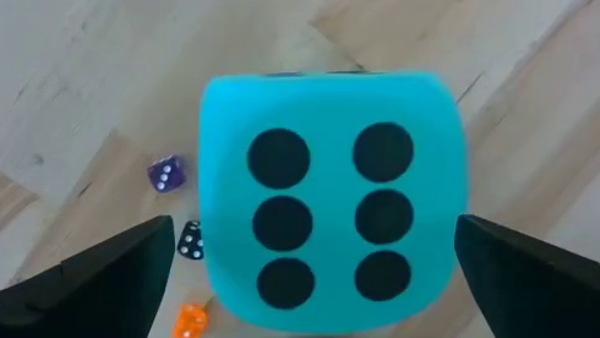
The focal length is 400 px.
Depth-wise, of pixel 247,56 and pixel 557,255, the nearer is pixel 557,255.
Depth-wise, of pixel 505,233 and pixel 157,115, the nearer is pixel 505,233.
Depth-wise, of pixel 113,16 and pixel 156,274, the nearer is pixel 156,274.
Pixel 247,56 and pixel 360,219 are 10.0 centimetres apart.
